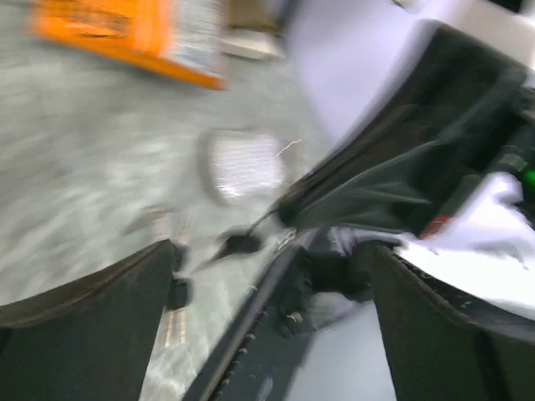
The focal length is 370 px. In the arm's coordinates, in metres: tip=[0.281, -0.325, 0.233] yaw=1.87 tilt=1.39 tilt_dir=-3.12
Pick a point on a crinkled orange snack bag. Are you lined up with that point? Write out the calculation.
Crinkled orange snack bag: at (159, 25)
Spot straight below the gripper: (27, 288)
Error right in the image ≈ 0.019 m
Error up in the image ≈ 0.219 m
Image right, in the arm's axes = (cos(yaw), sin(yaw)) = (cos(1.87), sin(1.87)) = (-0.295, 0.956)
Image up, in the arm's axes = (-sin(yaw), cos(yaw)) = (-0.956, -0.295)
Move = error right × image right + error up × image up = 0.019 × (-0.295, 0.956) + 0.219 × (-0.956, -0.295) = (-0.215, -0.046) m
Target = tip + move = (0.281, -0.325) + (-0.215, -0.046) = (0.066, -0.371) m
Distance to move = √((-0.215)² + (-0.046)²) = 0.220 m
Lined up (within 0.02 m)? 0.220 ≥ 0.02, so no
